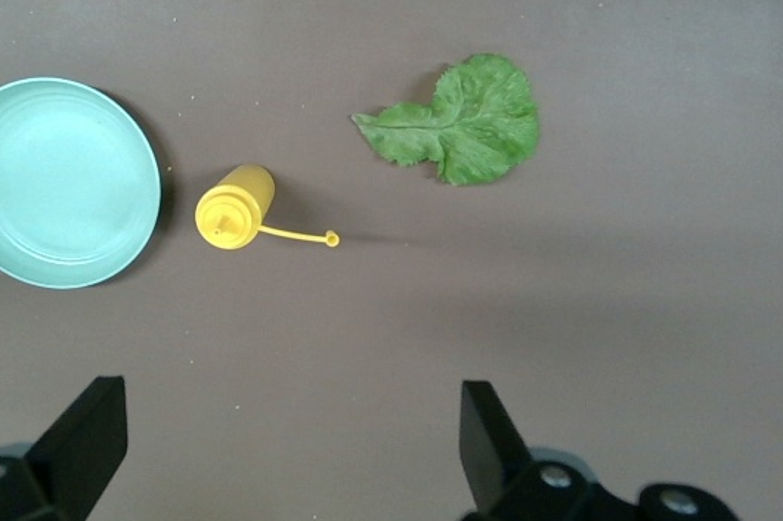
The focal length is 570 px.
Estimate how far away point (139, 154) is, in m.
0.53
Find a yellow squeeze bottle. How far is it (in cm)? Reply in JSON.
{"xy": [232, 208], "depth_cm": 40.2}
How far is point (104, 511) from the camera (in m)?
0.61
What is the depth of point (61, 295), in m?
0.57
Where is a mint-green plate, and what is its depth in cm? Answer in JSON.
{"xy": [52, 174], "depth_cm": 54.2}
